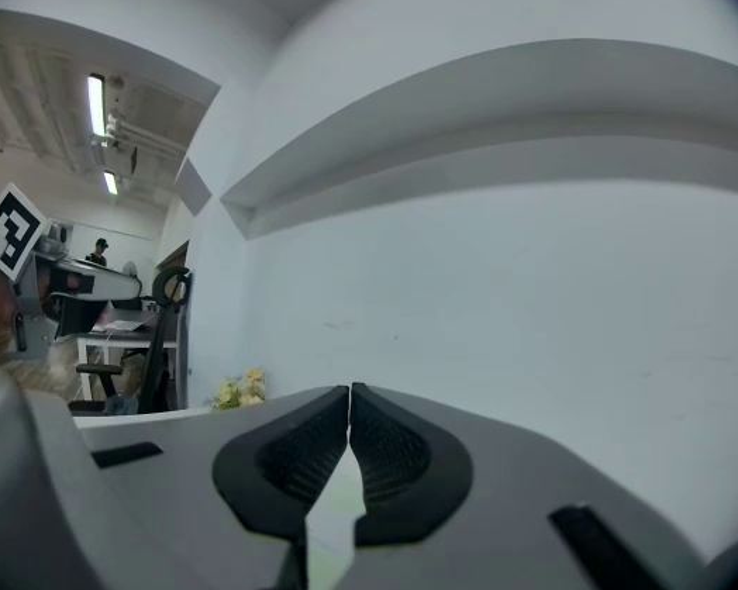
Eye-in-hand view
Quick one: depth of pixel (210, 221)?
~713 millimeters.
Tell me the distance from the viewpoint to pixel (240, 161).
~625 millimeters.
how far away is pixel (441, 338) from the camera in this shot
~363 millimeters.
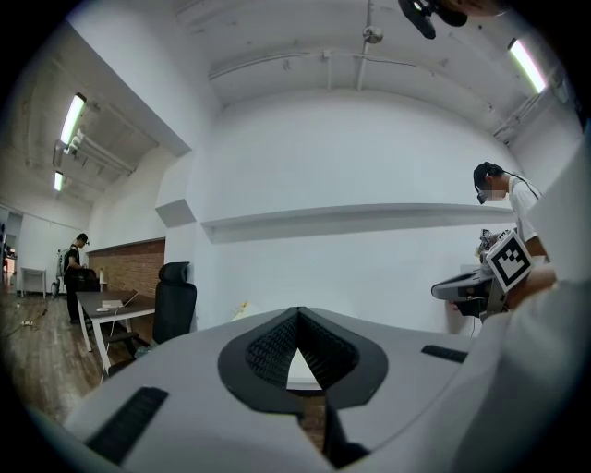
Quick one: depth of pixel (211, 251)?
~1073 millimeters.
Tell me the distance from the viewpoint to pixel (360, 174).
~900 millimeters.
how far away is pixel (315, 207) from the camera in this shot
~890 millimeters.
